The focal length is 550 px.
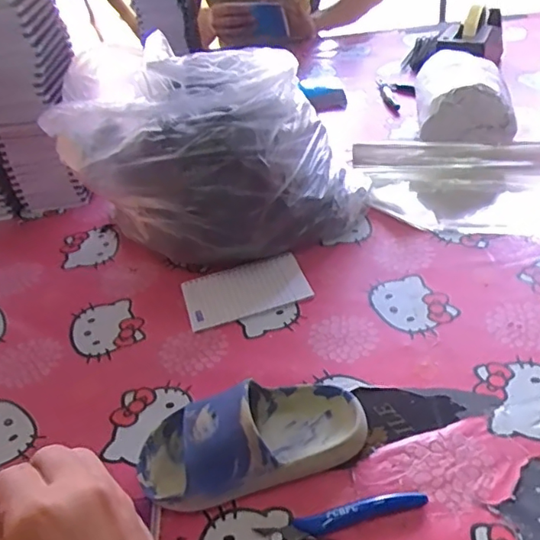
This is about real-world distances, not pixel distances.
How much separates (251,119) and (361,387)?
29.3 cm

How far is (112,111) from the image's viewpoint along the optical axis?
56.7cm

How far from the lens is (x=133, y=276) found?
659mm

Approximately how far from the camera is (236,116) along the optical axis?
56.2 cm

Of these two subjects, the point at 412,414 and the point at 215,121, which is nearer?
the point at 412,414

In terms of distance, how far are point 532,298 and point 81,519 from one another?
0.472 m

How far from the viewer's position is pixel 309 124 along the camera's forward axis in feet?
2.124

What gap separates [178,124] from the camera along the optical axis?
546 mm

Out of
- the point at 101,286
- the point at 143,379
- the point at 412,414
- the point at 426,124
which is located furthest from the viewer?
the point at 426,124

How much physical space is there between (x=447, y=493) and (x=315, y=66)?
2.982ft

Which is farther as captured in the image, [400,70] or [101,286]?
[400,70]

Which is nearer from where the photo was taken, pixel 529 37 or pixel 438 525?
pixel 438 525

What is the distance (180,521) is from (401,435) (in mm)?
184

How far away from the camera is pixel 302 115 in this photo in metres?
0.633

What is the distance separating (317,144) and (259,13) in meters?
0.629

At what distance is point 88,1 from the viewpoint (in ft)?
5.733

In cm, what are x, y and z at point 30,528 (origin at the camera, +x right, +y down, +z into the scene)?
(-9.7, 10.4, 22.8)

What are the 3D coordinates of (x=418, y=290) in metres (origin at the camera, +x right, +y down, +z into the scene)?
(0.156, 0.021, 0.576)

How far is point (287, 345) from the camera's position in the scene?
0.543m

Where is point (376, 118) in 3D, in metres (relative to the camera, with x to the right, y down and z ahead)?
(0.178, -0.252, 0.913)

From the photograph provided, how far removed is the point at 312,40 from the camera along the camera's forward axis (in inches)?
49.63

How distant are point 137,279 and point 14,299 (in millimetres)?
146

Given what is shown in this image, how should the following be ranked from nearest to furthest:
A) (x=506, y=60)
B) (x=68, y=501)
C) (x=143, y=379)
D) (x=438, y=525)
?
1. (x=68, y=501)
2. (x=438, y=525)
3. (x=143, y=379)
4. (x=506, y=60)
